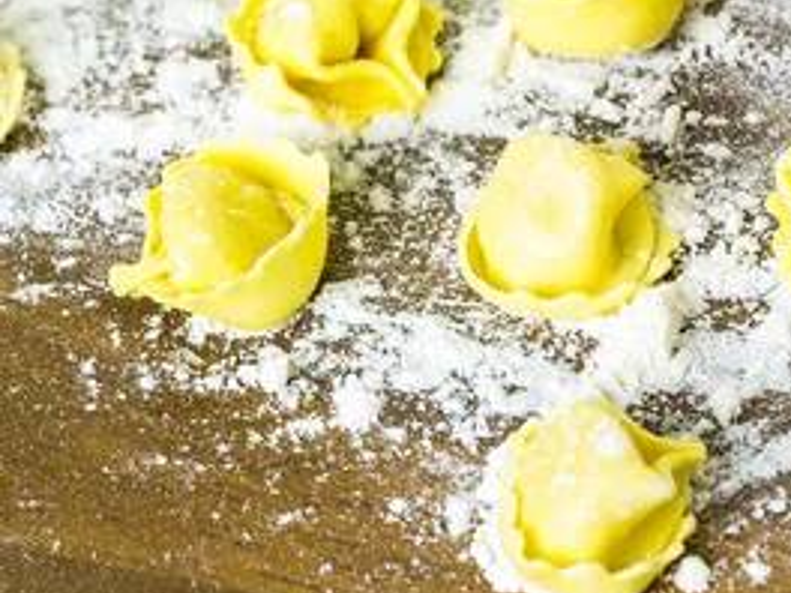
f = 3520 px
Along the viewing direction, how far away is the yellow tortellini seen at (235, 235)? About 0.522m.
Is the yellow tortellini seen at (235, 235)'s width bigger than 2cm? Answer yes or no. Yes.
